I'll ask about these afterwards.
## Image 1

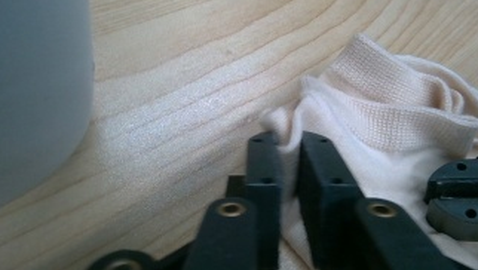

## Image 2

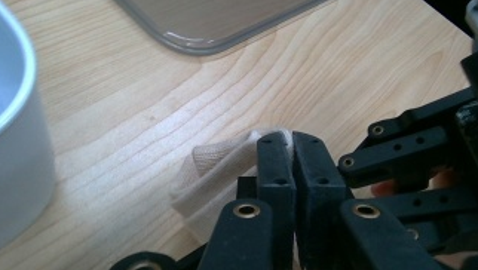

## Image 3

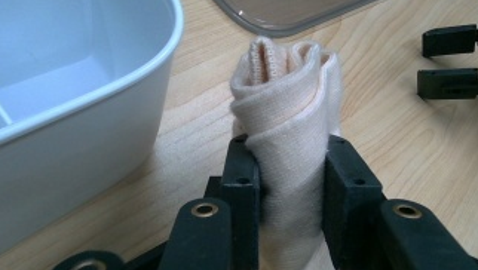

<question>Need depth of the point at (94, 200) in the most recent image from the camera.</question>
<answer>5.7 inches</answer>
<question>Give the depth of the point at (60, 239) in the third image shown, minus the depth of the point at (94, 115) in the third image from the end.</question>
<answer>1.1 inches</answer>
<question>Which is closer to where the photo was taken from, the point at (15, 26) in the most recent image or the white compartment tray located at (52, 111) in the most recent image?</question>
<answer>The white compartment tray located at (52, 111) in the most recent image</answer>
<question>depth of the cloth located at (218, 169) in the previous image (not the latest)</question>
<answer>4.8 inches</answer>
